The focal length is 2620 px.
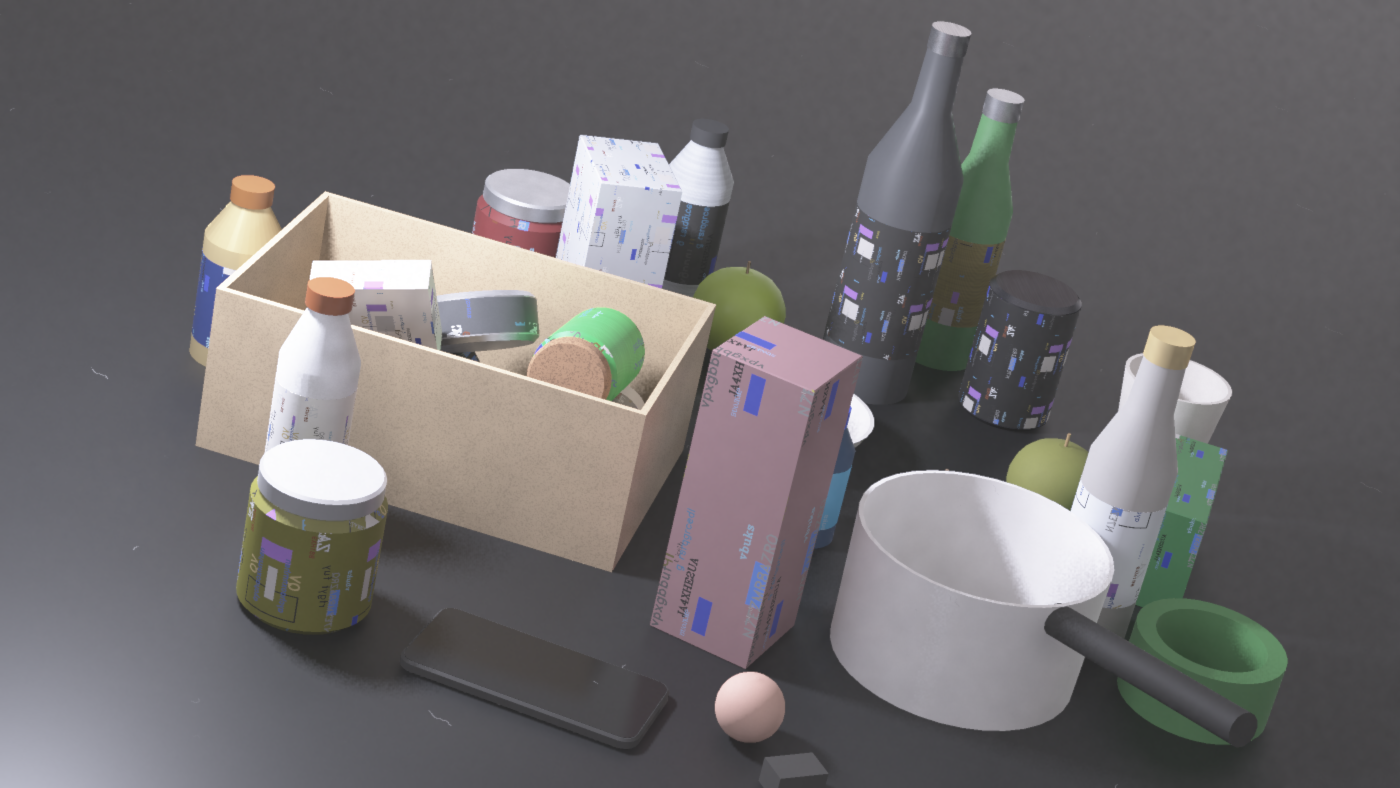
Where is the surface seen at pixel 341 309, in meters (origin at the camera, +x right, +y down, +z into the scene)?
(-0.227, -0.053, 1.657)

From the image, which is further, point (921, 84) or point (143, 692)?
point (921, 84)

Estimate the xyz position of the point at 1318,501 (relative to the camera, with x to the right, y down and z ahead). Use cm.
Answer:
(48.9, 8.5, 207.1)

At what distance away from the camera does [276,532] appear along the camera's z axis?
1575 millimetres

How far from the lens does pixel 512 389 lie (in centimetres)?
171.3

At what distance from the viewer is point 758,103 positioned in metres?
2.63

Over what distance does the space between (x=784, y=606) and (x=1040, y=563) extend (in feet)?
0.63

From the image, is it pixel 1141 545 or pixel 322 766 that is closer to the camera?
pixel 322 766

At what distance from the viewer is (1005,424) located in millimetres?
2064

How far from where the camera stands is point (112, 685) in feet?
4.99

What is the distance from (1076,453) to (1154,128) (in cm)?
98.9

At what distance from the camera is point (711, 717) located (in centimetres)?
161.8

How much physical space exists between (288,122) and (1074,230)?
29.37 inches

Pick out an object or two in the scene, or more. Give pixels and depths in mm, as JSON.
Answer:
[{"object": "can", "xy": [487, 320], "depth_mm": 1797}, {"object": "jar", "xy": [591, 354], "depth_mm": 1753}]

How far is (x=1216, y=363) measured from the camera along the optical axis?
2277 millimetres

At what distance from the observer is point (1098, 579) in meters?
1.72

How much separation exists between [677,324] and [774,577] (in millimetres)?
289

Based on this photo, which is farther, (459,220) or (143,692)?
(459,220)
